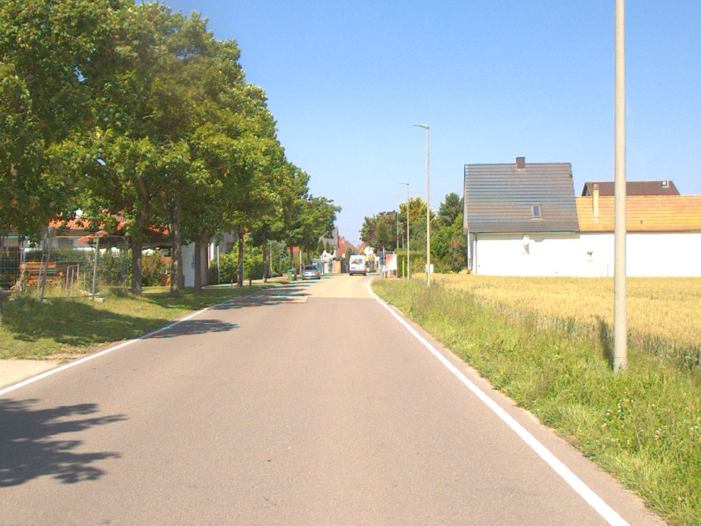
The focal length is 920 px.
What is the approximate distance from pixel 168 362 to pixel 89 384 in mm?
2506

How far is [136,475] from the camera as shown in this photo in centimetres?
668

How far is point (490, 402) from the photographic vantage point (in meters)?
10.1

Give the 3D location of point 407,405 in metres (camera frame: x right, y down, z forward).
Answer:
(0.61, 1.47, 9.92)

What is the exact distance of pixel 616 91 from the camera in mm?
11459

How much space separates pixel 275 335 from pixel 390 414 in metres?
9.75

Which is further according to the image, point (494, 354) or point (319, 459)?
point (494, 354)

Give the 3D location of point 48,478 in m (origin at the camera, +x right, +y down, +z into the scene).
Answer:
(-2.16, 1.47, 6.57)

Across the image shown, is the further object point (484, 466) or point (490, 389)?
point (490, 389)

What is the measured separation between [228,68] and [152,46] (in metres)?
21.0

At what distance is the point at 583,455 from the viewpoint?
735cm

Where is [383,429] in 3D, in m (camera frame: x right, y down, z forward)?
(0.31, 1.46, 8.46)

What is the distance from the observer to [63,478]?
6602 millimetres

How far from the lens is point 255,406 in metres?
9.87

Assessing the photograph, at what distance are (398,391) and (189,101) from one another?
64.1ft

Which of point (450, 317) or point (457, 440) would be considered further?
point (450, 317)

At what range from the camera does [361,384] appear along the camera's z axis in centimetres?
1170

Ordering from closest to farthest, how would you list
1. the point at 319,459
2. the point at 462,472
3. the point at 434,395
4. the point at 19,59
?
the point at 462,472 < the point at 319,459 < the point at 434,395 < the point at 19,59

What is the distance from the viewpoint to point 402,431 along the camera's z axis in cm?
841

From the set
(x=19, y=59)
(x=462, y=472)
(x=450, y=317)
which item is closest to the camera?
(x=462, y=472)

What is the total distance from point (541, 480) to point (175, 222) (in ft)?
113

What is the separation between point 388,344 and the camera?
17.3 meters

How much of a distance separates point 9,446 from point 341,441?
2.83 m
